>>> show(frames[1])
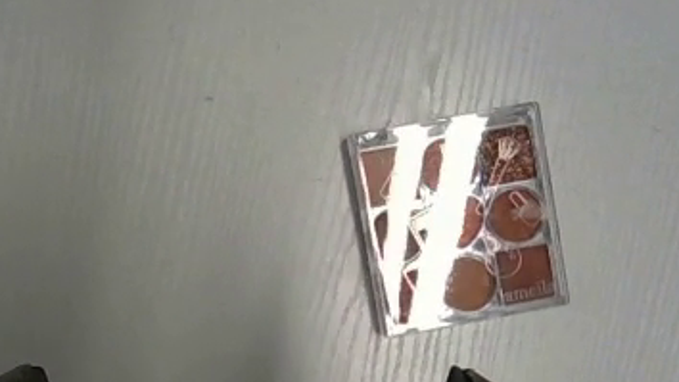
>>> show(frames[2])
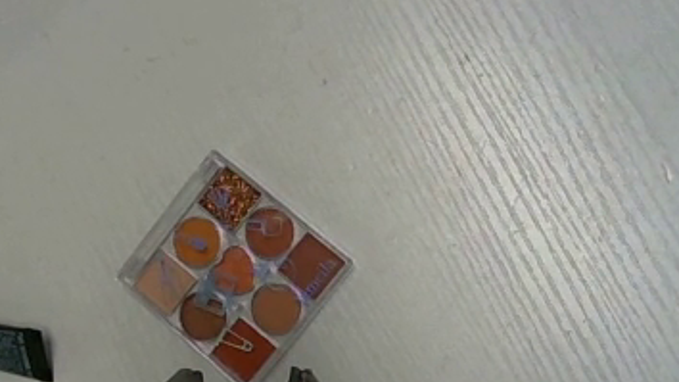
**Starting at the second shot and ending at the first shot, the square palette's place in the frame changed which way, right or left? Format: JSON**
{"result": "right"}

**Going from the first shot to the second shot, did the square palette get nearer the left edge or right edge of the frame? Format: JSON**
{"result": "left edge"}

